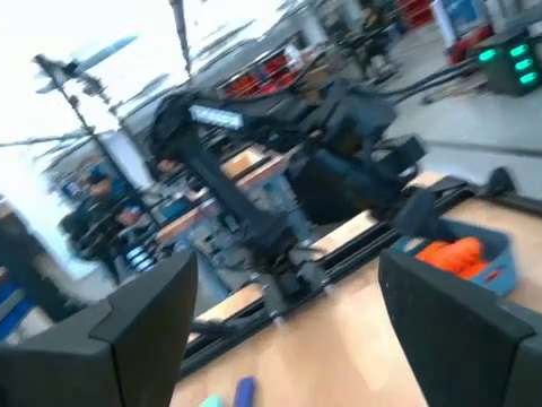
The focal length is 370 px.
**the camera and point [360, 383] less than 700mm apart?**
Yes.

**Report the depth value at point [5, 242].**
Approx. 573mm.

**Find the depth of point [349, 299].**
Approx. 614mm.

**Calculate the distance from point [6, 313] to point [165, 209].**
Approx. 2628mm.

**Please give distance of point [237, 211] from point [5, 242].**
Approx. 382mm.

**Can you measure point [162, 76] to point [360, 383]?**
Approx. 4914mm.

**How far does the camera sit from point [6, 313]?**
Approx. 3442mm.

